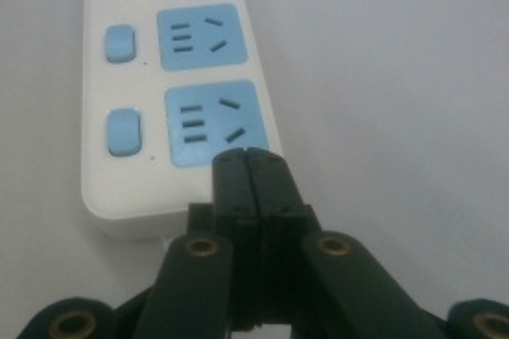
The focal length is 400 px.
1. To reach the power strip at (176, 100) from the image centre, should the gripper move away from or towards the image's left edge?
towards
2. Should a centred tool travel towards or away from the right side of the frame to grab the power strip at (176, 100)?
away from
